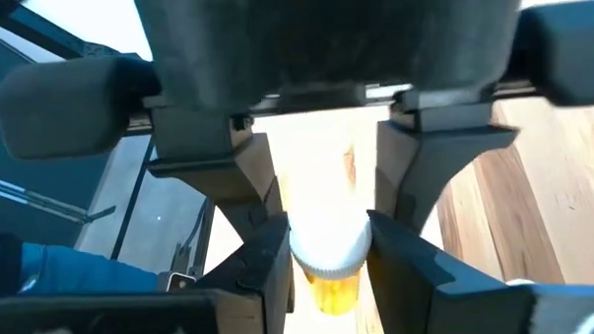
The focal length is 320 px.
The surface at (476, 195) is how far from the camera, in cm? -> 32.7 centimetres
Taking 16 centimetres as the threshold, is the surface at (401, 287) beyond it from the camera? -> nope
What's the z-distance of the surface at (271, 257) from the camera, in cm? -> 7.2 centimetres
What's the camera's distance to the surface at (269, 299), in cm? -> 6.5 centimetres
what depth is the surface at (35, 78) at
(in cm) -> 8.8 centimetres
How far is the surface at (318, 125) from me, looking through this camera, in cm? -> 47.6 centimetres
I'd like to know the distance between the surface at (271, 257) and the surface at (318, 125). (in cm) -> 41.3 centimetres
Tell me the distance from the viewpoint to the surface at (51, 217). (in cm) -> 201.5 centimetres
